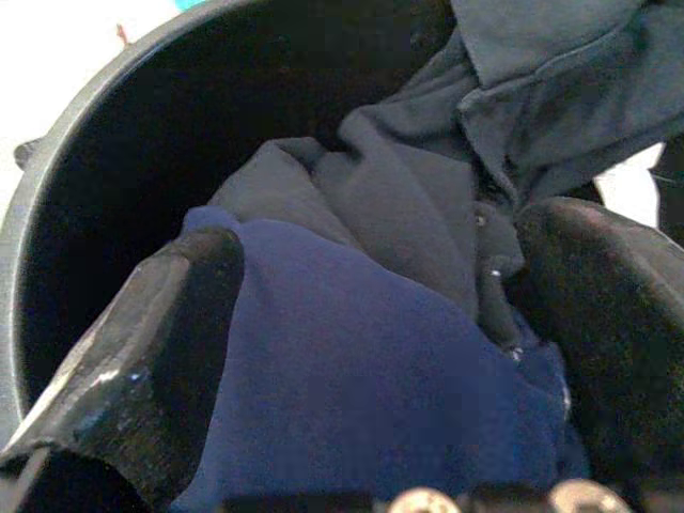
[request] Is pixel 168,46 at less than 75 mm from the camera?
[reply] No
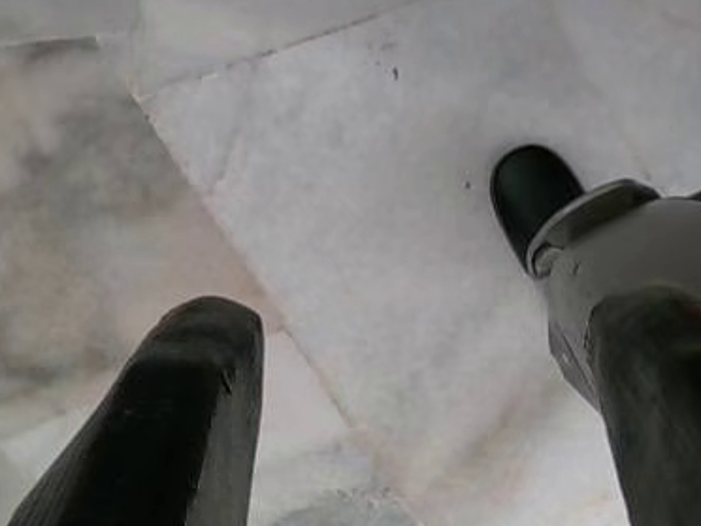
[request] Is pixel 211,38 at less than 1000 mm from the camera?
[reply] Yes
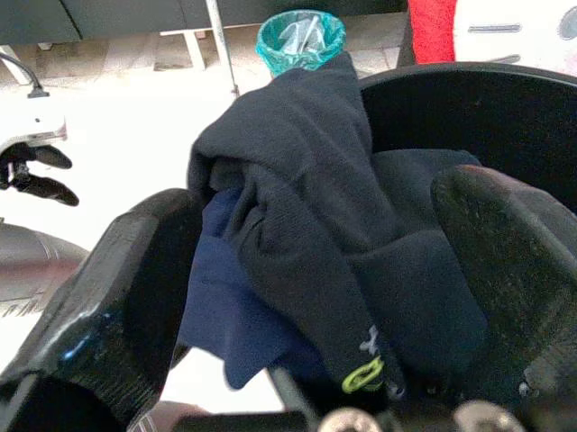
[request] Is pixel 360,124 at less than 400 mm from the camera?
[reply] Yes
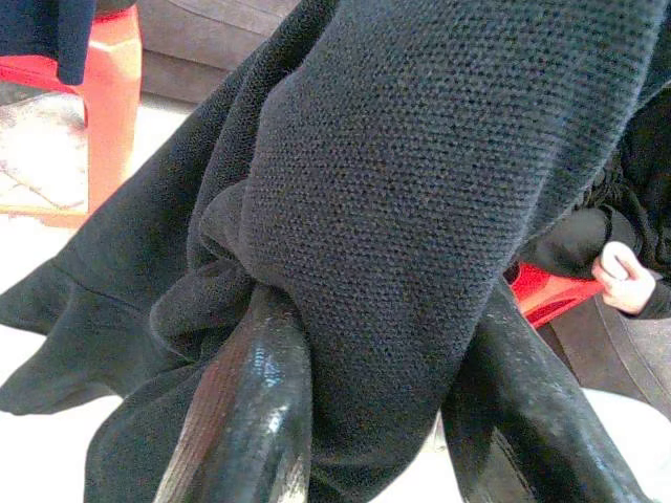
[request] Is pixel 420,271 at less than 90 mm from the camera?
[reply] Yes
